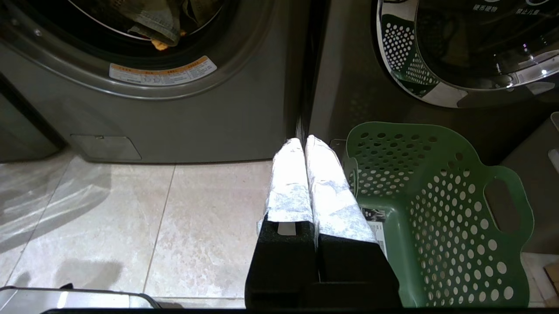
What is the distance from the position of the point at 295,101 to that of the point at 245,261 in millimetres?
438

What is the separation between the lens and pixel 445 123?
0.71 m

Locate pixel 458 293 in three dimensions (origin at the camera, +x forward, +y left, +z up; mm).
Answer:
(575, -367, -286)

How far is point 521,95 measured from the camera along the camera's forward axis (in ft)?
1.99

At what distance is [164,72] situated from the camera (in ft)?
2.09

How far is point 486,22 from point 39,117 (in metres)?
1.11

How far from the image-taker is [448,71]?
57.7cm

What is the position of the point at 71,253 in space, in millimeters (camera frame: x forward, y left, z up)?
(730, 558, -257)

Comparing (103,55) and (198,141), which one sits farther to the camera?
(198,141)

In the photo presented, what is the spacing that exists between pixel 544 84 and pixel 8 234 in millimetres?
1362

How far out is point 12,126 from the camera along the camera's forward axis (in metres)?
0.76

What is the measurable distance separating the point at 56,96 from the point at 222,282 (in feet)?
1.96

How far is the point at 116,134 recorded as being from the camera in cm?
76.2

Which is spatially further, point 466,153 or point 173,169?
point 173,169

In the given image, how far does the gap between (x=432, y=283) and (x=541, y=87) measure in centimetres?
49.6

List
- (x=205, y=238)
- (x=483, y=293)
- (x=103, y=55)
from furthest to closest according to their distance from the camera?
(x=205, y=238) > (x=103, y=55) > (x=483, y=293)

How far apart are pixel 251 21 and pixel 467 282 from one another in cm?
67.5

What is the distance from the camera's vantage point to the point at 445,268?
0.63 metres

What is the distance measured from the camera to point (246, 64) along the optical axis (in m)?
0.60

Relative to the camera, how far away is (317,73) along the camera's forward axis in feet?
2.09

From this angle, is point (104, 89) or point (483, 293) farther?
point (104, 89)

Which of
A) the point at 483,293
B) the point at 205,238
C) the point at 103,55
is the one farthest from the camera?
the point at 205,238

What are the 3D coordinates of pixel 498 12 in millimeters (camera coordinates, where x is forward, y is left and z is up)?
(475, -372, 248)
